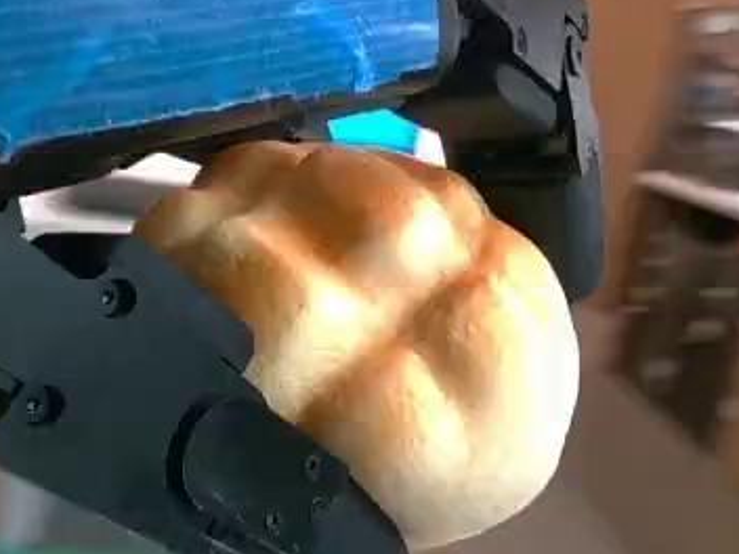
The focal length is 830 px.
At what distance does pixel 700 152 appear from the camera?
317.4cm

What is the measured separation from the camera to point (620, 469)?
249.6cm

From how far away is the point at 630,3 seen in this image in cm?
317.2

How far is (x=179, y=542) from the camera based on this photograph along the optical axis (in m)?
0.093

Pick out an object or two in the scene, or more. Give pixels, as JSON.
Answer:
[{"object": "roll", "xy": [395, 328]}]

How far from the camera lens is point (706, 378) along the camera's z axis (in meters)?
2.734

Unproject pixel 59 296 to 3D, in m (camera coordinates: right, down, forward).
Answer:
(-0.029, 0.002, 0.080)

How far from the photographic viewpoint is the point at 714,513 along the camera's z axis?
2.333 meters

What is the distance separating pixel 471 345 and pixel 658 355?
311.6 cm

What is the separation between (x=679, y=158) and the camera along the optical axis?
3.275 metres

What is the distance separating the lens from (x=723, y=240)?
2.781 meters

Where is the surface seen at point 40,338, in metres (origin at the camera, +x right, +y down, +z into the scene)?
(-0.030, 0.006, 0.080)
